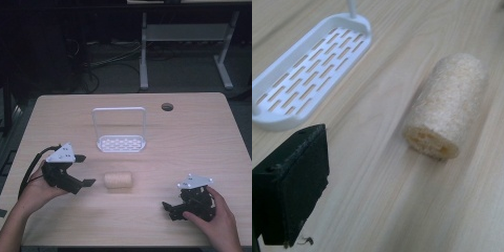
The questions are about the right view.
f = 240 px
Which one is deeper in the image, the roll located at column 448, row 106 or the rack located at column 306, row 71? the rack
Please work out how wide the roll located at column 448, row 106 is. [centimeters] roughly 4.6 cm
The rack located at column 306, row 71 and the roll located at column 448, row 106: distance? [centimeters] roughly 16.4 cm
